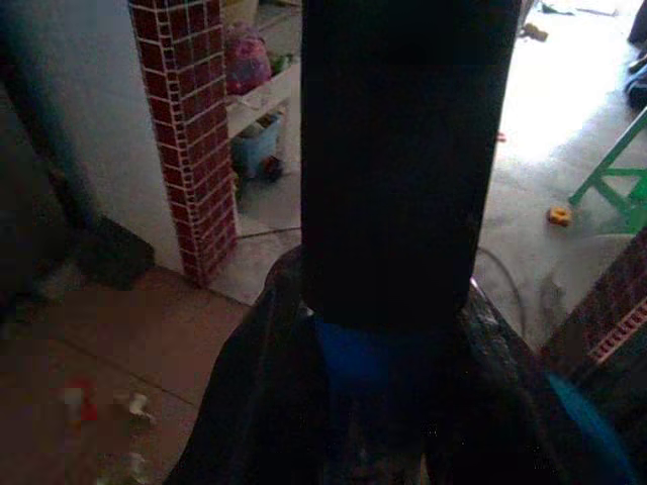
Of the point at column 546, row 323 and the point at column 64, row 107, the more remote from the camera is the point at column 546, row 323.
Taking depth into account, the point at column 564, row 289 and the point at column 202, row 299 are 33.6 inches apart.
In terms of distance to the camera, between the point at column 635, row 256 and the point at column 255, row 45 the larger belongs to the point at column 255, row 45.
